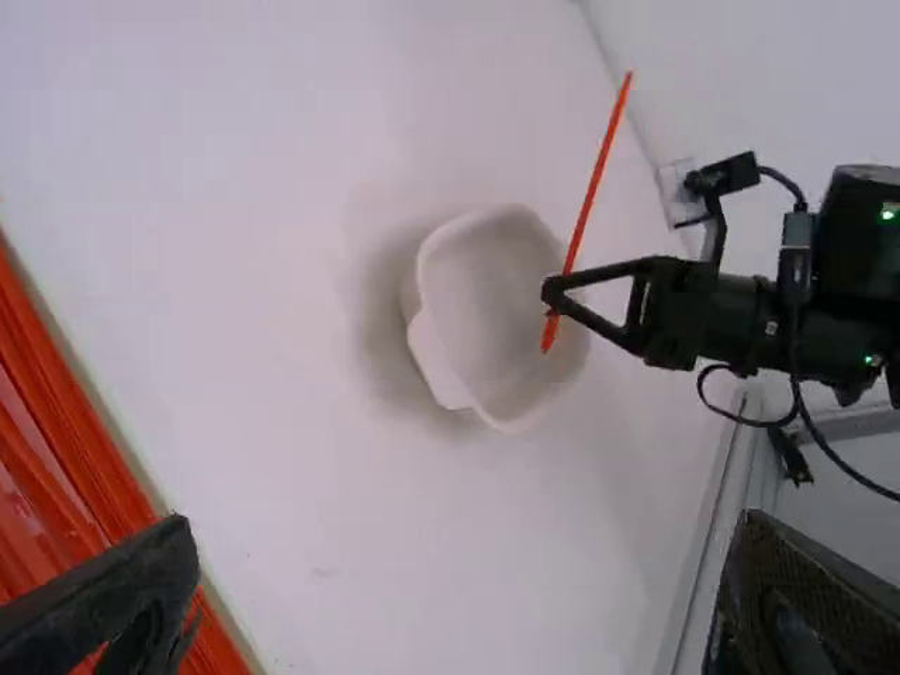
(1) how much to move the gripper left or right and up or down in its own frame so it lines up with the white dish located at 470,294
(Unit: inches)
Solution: Right: 0.2 inches, then down: 3.2 inches.
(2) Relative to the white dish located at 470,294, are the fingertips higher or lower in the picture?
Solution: Lower.
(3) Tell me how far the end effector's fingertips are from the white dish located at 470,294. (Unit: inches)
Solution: 13.4 inches.
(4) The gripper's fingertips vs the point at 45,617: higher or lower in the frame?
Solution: Higher.
